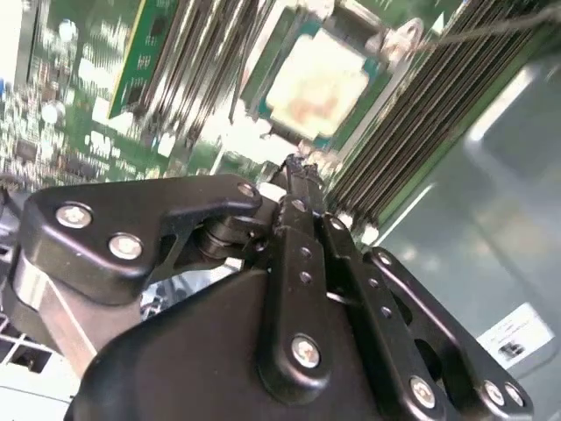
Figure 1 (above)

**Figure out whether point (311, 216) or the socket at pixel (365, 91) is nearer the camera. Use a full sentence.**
Looking at the socket at pixel (365, 91) and point (311, 216), the camera sits closer to point (311, 216).

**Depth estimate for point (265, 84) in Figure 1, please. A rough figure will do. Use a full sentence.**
The camera's distance to point (265, 84) in Figure 1 comes out to 18 cm.

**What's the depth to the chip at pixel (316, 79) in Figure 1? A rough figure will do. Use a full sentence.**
The camera depth at the chip at pixel (316, 79) in Figure 1 is 18 cm.

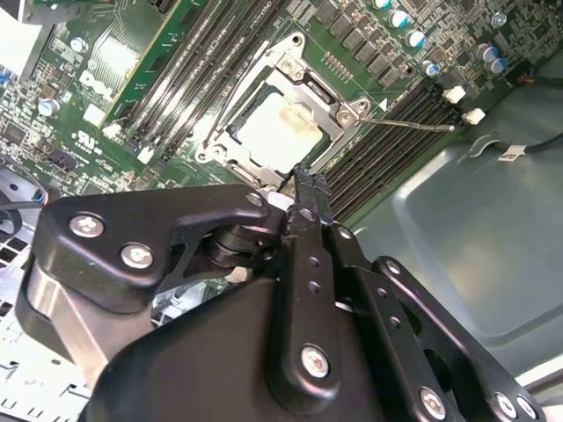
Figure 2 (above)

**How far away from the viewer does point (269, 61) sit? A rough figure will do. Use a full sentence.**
The camera depth at point (269, 61) is 20 cm.

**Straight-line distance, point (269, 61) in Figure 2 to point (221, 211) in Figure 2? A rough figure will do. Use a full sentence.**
Measured point to point, point (269, 61) in Figure 2 and point (221, 211) in Figure 2 are 13 cm apart.

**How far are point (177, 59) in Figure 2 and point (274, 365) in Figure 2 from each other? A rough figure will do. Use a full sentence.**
The straight-line distance between point (177, 59) in Figure 2 and point (274, 365) in Figure 2 is 19 cm.

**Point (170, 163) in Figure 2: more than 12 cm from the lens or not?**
Yes.

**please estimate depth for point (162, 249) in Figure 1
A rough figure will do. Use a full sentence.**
Seen from the camera, point (162, 249) in Figure 1 lies at a depth of 9 cm.

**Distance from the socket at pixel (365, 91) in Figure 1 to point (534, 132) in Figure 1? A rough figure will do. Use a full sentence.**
Between point (534, 132) in Figure 1 and the socket at pixel (365, 91) in Figure 1, the distance is 8 cm.

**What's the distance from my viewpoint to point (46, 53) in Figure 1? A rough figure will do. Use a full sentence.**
Point (46, 53) in Figure 1 is at a depth of 18 cm.

